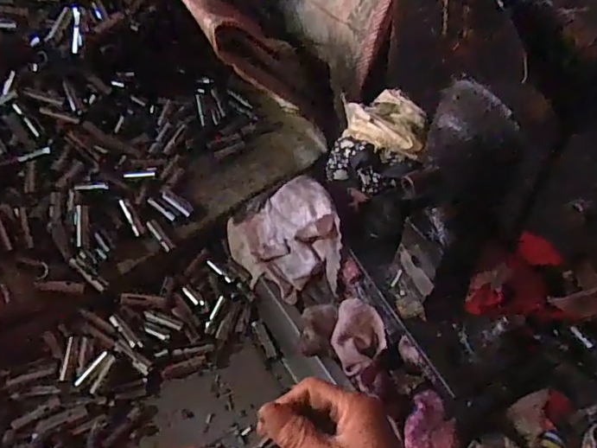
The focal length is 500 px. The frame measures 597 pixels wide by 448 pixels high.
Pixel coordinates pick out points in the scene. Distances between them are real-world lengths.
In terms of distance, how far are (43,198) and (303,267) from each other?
0.241 metres

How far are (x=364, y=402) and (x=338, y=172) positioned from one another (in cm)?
18.7

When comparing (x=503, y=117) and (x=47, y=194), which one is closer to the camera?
(x=503, y=117)

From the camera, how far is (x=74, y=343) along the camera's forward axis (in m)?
0.438

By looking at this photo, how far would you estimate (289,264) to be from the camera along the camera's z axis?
18.51 inches

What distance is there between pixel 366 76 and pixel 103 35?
0.876 feet

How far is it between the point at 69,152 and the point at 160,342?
0.201m

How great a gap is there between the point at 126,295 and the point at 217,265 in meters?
0.087

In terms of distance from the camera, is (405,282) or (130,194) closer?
(405,282)

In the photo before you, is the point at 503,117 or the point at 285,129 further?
the point at 285,129

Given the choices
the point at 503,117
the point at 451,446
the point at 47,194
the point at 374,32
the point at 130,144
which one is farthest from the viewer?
the point at 130,144

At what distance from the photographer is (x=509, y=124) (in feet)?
0.854

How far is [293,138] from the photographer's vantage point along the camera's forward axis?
1.783 ft

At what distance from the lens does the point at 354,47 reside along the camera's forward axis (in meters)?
0.437

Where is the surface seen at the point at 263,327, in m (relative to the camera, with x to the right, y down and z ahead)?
(-0.033, 0.098, 0.475)

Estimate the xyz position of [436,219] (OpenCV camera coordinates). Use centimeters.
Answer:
(10.3, -0.4, 36.4)

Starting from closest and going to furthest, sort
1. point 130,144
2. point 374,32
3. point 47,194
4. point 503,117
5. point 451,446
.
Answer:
1. point 503,117
2. point 451,446
3. point 374,32
4. point 47,194
5. point 130,144

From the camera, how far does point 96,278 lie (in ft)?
1.414

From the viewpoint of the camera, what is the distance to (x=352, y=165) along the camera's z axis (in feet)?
1.289

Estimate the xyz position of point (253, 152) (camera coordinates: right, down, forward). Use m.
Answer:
(-0.048, -0.076, 0.532)

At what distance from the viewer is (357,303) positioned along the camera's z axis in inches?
16.38

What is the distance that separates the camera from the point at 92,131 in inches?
19.60

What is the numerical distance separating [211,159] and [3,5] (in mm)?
241
